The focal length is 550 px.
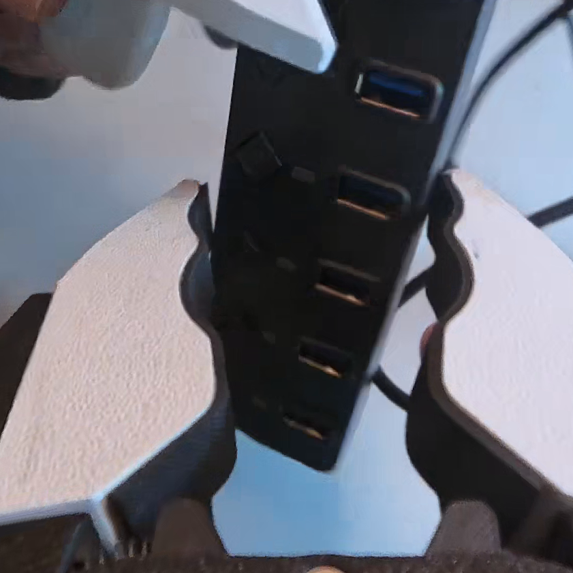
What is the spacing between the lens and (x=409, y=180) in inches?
4.19

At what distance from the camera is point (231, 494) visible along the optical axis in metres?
0.181

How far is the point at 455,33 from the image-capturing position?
89mm

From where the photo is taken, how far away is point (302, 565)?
0.184 ft

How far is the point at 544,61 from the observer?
1.047ft

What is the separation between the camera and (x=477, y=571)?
5.4 centimetres

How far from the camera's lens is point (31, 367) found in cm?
8.3

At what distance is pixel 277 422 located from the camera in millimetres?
150

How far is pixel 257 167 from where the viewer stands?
0.117 m

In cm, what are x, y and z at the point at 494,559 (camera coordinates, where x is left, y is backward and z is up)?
(-2.0, -5.5, -2.6)
